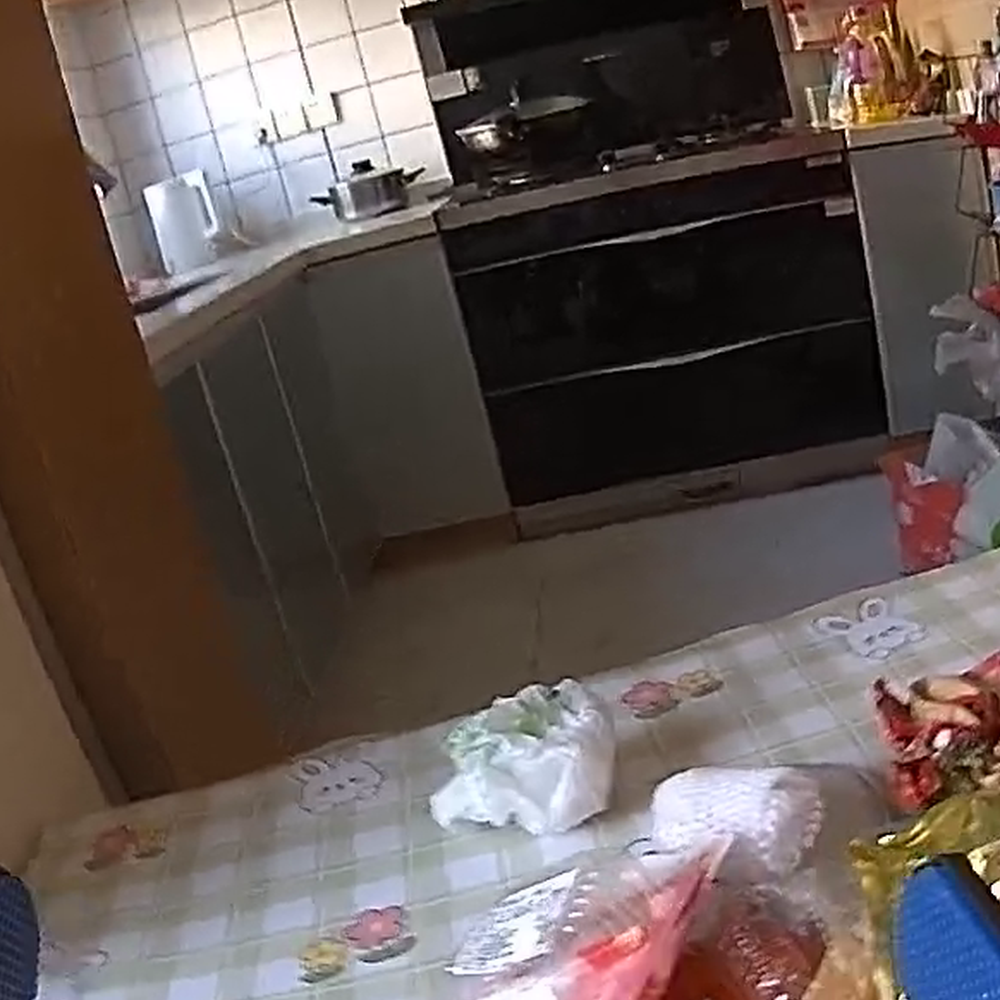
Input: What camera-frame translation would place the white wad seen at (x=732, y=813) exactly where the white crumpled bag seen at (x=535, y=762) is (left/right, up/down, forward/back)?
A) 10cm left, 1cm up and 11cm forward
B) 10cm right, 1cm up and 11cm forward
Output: A)
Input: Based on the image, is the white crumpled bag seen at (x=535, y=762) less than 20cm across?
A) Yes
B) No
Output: A)
